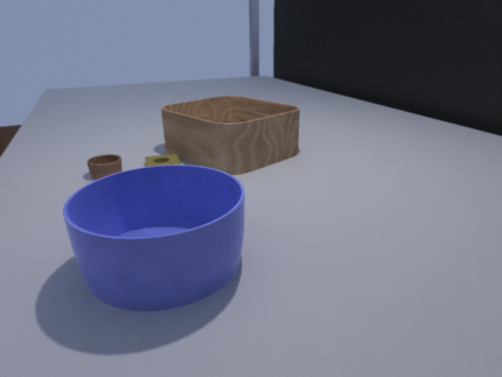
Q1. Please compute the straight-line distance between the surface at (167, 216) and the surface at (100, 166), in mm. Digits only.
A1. 167

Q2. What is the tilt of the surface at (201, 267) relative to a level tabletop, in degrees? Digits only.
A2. 86

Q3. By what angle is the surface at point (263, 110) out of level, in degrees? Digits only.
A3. 90

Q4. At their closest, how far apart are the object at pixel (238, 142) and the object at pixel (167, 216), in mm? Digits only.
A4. 134

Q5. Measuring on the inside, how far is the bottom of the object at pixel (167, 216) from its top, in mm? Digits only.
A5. 58

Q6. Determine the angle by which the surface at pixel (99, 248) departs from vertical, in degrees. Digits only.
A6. 1

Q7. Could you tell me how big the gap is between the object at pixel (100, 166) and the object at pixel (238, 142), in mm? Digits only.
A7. 86

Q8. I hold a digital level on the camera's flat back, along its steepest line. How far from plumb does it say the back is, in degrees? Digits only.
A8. 23

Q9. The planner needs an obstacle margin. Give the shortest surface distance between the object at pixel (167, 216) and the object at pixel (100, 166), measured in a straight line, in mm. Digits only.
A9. 152

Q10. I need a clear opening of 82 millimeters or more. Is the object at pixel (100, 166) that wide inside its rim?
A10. no

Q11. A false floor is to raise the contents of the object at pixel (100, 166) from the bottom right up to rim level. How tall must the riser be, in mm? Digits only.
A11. 17

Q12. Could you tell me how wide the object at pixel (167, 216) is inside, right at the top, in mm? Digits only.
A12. 133

